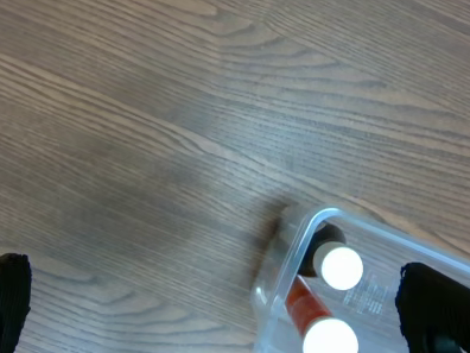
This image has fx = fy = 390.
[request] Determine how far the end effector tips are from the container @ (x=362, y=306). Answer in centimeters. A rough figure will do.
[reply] 35
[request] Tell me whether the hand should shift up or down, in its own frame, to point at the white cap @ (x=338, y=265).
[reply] down
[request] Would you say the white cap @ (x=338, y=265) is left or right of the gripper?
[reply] right
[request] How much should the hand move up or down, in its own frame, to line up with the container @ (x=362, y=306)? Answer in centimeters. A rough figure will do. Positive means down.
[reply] 24
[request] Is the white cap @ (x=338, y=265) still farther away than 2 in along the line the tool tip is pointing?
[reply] Yes
